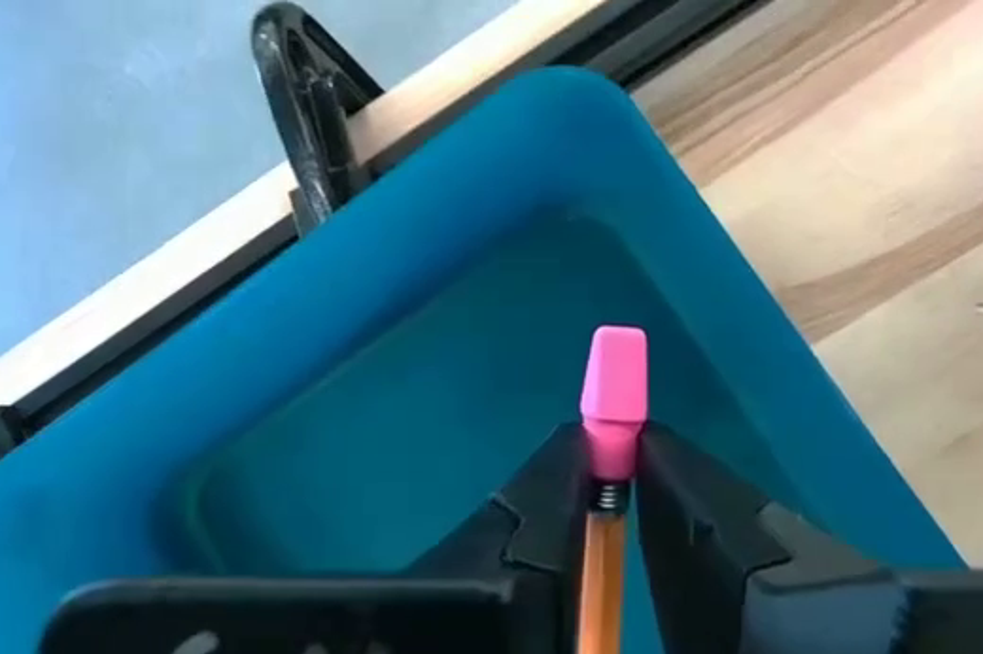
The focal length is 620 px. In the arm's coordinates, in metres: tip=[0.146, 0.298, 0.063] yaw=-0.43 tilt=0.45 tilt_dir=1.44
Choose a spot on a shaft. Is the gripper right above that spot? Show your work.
Shaft: pixel (600, 566)
Where the gripper would land: (620, 452)
Error right in the image ≈ -0.004 m
Error up in the image ≈ -0.018 m
Image right, in the arm's axes = (cos(yaw), sin(yaw)) = (cos(-0.43), sin(-0.43)) = (0.909, -0.417)
Image up, in the arm's axes = (-sin(yaw), cos(yaw)) = (0.417, 0.909)
Move = error right * image right + error up * image up = -0.004 * (0.909, -0.417) + (-0.018) * (0.417, 0.909) = (-0.011, -0.015) m
Goal = tip + move = (0.146, 0.298) + (-0.011, -0.015) = (0.135, 0.283) m
Distance to move = sqrt((-0.011)^2 + (-0.015)^2) = 0.019 m
Lined up (within 0.02 m)? 0.019 < 0.02, so yes
